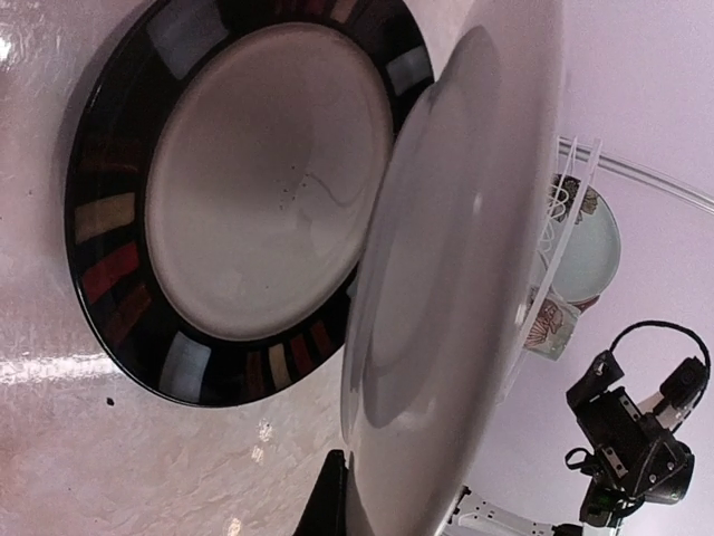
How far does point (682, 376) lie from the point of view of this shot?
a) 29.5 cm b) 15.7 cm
a) 29.5 cm
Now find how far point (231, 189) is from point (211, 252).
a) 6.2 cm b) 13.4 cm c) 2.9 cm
c) 2.9 cm
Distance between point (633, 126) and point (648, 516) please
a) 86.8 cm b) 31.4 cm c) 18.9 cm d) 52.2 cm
a) 86.8 cm
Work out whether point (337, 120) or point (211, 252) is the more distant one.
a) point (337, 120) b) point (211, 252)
a) point (337, 120)
